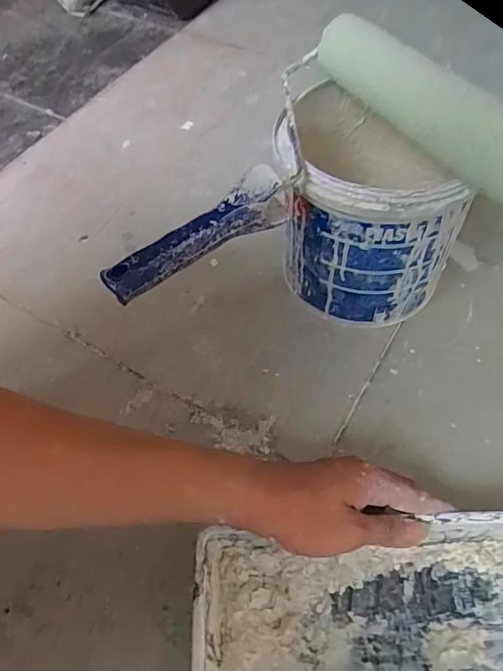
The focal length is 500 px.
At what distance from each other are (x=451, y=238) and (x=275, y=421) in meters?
0.24

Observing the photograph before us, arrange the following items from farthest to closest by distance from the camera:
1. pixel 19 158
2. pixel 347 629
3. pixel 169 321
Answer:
pixel 19 158 > pixel 169 321 > pixel 347 629

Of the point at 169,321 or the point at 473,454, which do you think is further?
the point at 169,321

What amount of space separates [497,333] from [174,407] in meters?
0.35

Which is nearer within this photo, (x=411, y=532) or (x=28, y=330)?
(x=411, y=532)

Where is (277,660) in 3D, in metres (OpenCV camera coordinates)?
(0.020, 0.244, 0.379)

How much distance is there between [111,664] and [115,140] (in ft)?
2.23

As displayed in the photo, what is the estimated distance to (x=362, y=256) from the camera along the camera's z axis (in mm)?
466

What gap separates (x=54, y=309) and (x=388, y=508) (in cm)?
43.2

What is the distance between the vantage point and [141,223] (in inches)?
26.21

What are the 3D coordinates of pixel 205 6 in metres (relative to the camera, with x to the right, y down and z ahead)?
(-0.095, -0.687, 1.050)

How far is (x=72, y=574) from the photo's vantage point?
431mm

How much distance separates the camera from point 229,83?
2.885 ft

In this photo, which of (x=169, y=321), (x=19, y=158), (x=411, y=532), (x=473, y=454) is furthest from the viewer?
(x=19, y=158)

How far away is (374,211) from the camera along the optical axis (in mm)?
414

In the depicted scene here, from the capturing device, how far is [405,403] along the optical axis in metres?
0.51

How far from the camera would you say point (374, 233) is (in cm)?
43.6

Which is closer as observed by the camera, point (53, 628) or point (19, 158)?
point (53, 628)

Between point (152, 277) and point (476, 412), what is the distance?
34.2cm

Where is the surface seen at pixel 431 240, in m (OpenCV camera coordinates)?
(0.162, -0.086, 0.454)

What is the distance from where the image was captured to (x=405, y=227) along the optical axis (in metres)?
0.43

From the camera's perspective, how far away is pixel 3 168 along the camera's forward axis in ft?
2.47

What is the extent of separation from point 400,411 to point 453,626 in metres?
0.19
